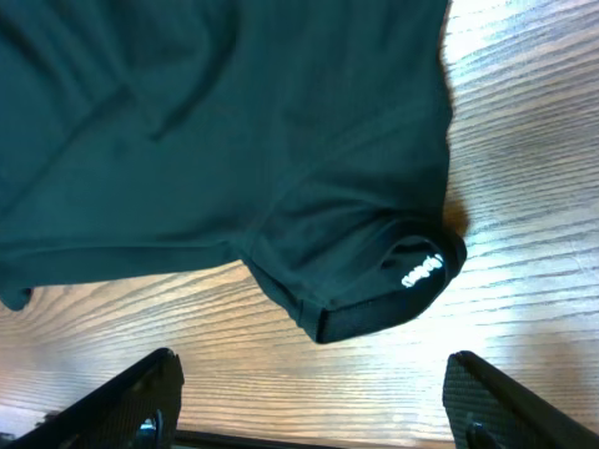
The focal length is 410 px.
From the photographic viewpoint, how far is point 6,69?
32.0 centimetres

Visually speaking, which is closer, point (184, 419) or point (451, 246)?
point (451, 246)

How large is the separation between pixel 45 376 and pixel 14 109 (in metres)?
0.39

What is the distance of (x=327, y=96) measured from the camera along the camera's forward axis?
228 mm

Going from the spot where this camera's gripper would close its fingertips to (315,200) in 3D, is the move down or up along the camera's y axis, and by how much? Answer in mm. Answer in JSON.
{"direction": "up", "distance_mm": 50}

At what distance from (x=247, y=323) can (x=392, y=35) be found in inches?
9.79

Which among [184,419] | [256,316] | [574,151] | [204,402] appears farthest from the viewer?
[184,419]

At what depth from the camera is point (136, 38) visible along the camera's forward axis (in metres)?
0.26

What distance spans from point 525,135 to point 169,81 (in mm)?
215

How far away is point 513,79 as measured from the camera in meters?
0.19

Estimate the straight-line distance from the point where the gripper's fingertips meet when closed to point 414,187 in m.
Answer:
0.16

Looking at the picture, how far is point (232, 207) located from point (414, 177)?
12.9 centimetres

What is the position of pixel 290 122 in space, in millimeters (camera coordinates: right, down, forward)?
(-5, -61, 244)

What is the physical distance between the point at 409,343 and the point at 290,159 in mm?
156

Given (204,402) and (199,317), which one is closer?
(199,317)

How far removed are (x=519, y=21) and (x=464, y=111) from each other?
0.152 feet

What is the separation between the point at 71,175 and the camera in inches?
13.50

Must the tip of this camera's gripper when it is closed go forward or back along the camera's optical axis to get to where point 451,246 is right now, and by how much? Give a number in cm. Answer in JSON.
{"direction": "forward", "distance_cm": 13.0}

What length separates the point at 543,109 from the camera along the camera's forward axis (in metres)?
0.19

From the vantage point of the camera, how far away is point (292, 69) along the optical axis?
229 mm

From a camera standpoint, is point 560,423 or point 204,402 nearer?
point 560,423

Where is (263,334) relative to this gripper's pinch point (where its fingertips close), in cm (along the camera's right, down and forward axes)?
(-3.3, 5.9, 25.1)

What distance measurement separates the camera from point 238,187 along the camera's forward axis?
28.1 centimetres

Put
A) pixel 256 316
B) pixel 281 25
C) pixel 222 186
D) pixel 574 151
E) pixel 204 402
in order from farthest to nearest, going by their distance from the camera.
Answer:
pixel 204 402
pixel 256 316
pixel 222 186
pixel 281 25
pixel 574 151

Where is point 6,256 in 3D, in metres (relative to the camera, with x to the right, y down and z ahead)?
(-0.300, 0.033, 0.422)

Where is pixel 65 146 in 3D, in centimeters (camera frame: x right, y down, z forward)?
(-19.0, -6.4, 33.3)

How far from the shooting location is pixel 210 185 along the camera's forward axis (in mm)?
292
